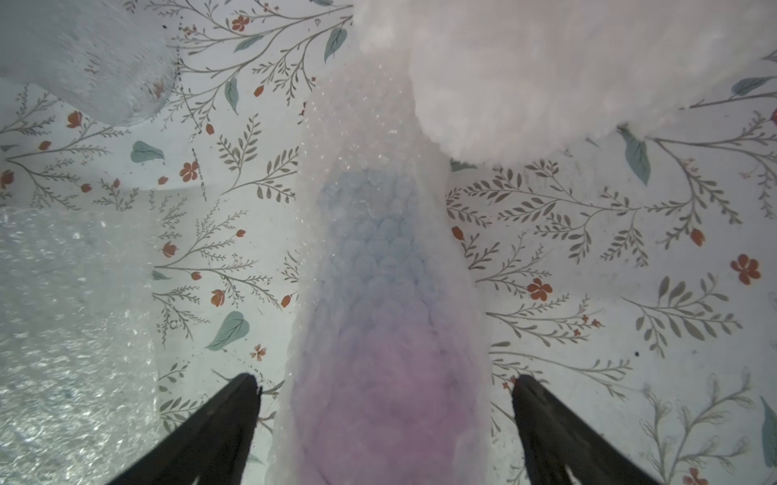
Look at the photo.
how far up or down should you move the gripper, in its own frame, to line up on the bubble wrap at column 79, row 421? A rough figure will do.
11 centimetres down
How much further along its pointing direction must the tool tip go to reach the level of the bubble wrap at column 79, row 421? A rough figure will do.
6 centimetres
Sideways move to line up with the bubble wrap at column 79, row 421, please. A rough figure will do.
22 centimetres left
